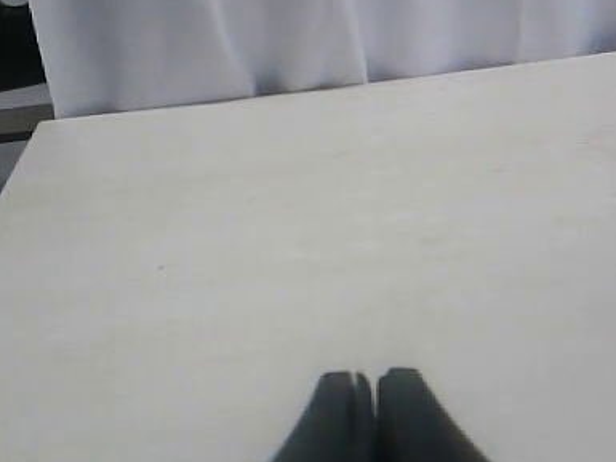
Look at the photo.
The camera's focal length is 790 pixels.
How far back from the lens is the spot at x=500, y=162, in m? Around 0.523 m
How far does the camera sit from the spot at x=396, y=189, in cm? Around 50.9 cm
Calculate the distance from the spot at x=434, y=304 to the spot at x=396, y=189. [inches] Around 4.7 in
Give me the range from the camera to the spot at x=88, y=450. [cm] Around 35.7 cm
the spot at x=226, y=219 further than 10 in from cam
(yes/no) Yes
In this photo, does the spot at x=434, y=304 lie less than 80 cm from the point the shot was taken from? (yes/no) Yes
